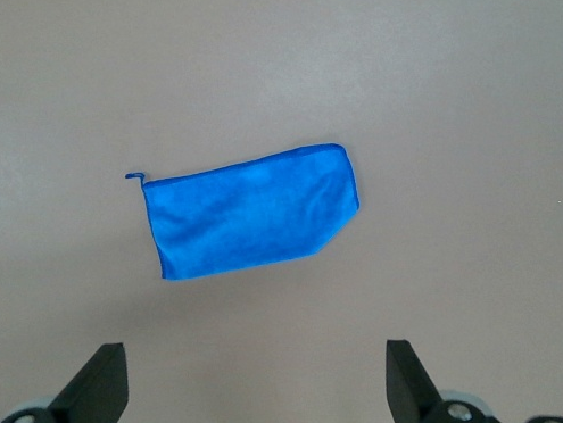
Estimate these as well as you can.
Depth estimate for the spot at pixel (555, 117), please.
59.3 centimeters
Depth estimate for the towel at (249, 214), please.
62.8 centimeters
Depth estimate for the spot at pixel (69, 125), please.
60.8 centimeters
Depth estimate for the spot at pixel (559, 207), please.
61.6 centimeters
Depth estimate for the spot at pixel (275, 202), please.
62.4 centimeters
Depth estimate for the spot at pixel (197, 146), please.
61.1 centimeters
